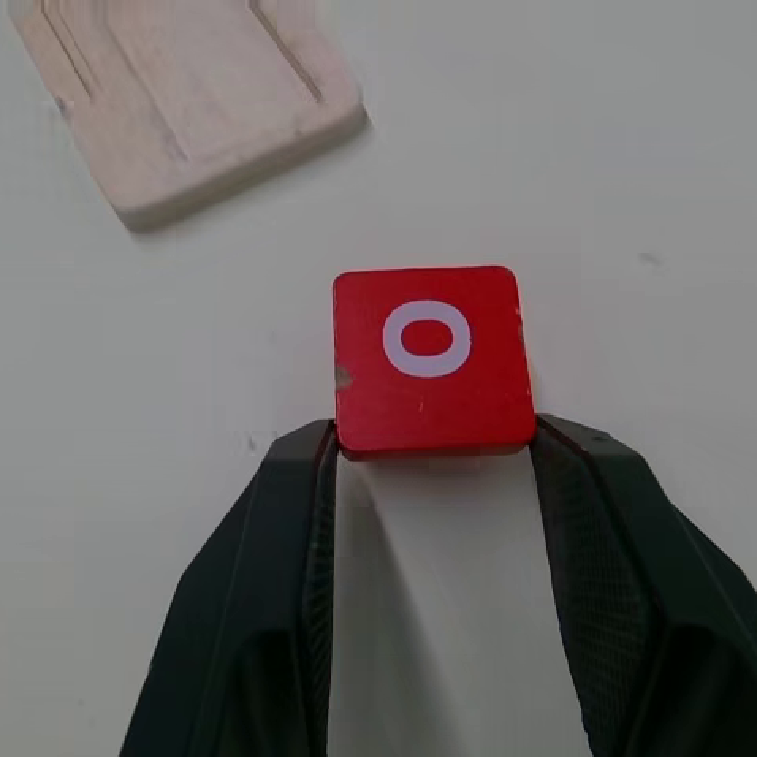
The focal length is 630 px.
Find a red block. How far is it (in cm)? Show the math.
Position in the image: (433, 376)
Edge pixels: (337, 366), (525, 357)
Size in pixels = √((525 - 337)² + (366 - 357)²) = 188 px
Real size ≈ 2.9 cm
Distance = focal length × real size / size in pixels = 630 × 2.9 / 188 = 9.7 cm
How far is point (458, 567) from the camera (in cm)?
10.6
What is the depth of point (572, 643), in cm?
8.0
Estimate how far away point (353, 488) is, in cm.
11.2
